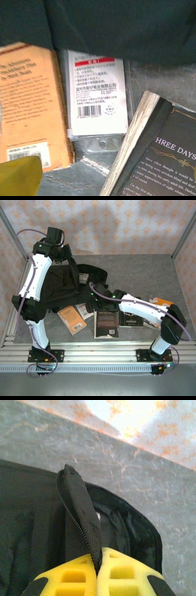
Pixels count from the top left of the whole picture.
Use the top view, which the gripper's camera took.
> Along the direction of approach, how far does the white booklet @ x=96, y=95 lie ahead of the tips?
0.128 metres
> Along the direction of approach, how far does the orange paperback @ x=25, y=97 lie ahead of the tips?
0.135 metres
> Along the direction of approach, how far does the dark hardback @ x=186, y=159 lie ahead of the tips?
0.074 metres
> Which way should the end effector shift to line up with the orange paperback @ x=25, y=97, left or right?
left
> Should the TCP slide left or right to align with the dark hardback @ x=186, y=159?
right
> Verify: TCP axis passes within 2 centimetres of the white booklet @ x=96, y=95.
no
